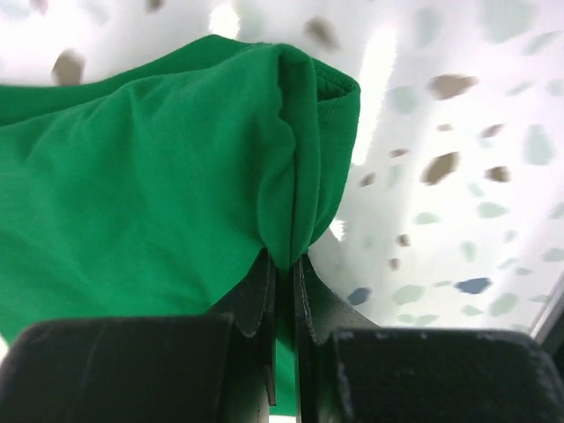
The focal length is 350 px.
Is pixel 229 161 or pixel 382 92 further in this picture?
pixel 382 92

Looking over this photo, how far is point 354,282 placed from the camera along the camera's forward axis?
0.220m

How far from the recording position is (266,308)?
0.279 ft

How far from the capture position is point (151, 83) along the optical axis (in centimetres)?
15.9

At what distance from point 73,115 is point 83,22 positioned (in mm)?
44

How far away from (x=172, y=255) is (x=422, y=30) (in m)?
0.169

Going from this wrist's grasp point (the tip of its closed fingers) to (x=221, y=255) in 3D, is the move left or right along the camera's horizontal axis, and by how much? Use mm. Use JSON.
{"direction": "left", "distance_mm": 32}

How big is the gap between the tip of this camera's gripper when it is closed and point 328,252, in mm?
67

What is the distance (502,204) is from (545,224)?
3.3 cm

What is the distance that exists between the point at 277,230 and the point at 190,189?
0.175 feet

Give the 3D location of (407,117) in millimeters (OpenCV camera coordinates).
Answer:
(62, -52, 180)

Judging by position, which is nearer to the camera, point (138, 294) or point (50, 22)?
point (50, 22)

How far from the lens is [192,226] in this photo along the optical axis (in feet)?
0.567

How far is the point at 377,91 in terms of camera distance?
17.5 cm

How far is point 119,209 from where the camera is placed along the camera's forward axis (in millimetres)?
181

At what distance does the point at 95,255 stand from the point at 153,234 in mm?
37

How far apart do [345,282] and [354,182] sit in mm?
66

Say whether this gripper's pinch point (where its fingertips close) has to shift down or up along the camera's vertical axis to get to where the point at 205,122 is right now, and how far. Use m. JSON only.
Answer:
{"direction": "up", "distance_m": 0.058}

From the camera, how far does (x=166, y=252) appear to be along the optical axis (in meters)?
0.186

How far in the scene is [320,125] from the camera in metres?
0.150

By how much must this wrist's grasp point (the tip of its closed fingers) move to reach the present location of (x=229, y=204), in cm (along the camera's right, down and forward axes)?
(-2.6, -2.3, 1.1)

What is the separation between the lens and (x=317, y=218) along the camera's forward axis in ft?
0.516

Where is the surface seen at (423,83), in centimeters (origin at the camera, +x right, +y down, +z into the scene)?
(6.8, -6.8, 17.4)

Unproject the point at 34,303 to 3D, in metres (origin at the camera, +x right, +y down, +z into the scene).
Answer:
(-0.153, 0.052, 0.206)
